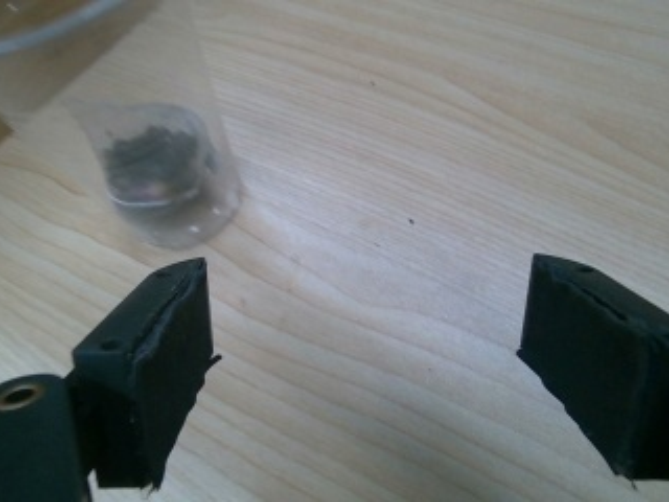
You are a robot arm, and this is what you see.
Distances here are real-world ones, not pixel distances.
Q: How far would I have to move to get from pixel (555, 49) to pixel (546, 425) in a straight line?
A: Between pixel (555, 49) and pixel (546, 425), the distance is 167 millimetres.
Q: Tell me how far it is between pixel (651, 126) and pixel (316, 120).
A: The real-world distance between pixel (651, 126) and pixel (316, 120) is approximately 135 millimetres.
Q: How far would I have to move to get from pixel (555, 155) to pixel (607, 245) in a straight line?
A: The real-world distance between pixel (555, 155) and pixel (607, 245) is approximately 42 millimetres.
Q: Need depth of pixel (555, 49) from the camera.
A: Pixel (555, 49) lies at roughly 208 millimetres from the camera.
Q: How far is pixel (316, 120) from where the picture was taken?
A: Pixel (316, 120) appears at a camera distance of 199 millimetres.
